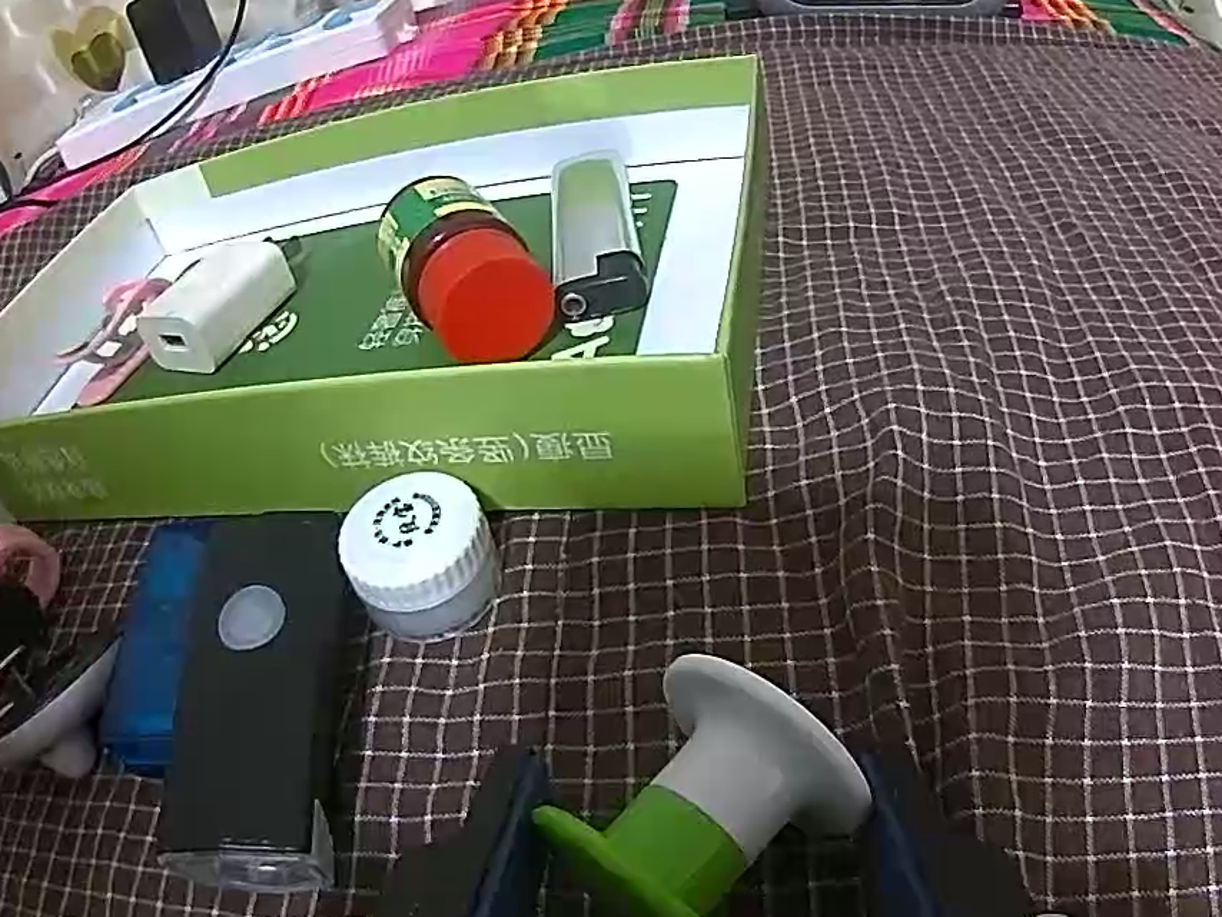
Q: Would a robot be mistaken if it reported that the white bottle cap near (419, 554) appears left of the blue block near (155, 647) in the camera image? Format: JSON
A: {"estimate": "yes"}
Q: Suppose the blue block near (155, 647) stays put and the white bottle cap near (419, 554) is blown toward it. Would the white bottle cap near (419, 554) drift to the right in the photo? Format: JSON
A: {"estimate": "no"}
